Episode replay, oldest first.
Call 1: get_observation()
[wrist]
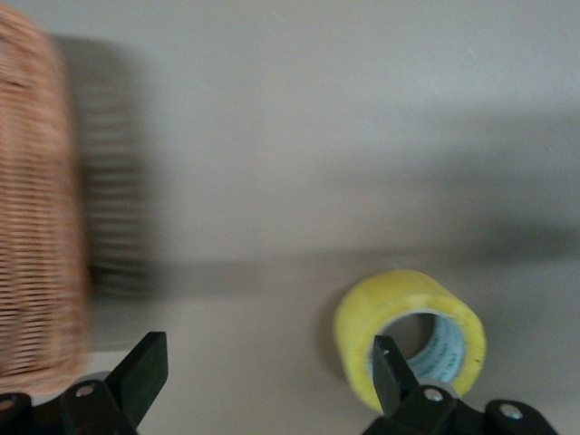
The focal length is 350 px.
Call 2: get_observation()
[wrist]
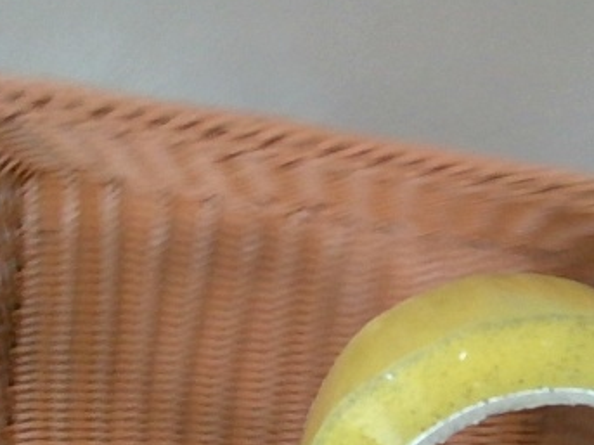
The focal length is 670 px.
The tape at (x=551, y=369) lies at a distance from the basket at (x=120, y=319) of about 27.4 centimeters.
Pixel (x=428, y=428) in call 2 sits 12.1 centimeters from the camera.
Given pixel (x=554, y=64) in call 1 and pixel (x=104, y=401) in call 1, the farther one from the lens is pixel (x=554, y=64) in call 1.
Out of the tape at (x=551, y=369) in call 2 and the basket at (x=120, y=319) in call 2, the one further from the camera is the basket.
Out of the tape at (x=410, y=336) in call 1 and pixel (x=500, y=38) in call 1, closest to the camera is pixel (x=500, y=38) in call 1.
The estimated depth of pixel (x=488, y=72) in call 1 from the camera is 27.2 centimeters.
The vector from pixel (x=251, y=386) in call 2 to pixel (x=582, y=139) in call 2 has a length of 20.6 centimeters.
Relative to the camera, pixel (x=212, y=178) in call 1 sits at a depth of 27.4 centimeters.
